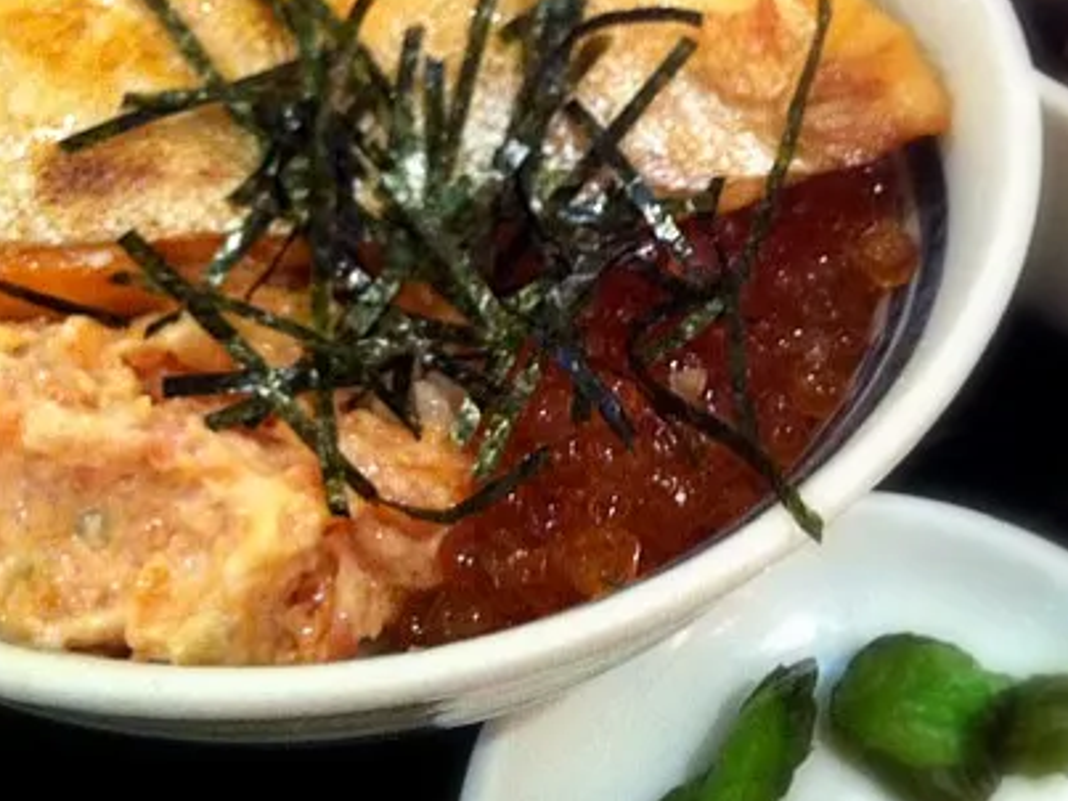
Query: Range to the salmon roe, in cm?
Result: 24.6 cm.
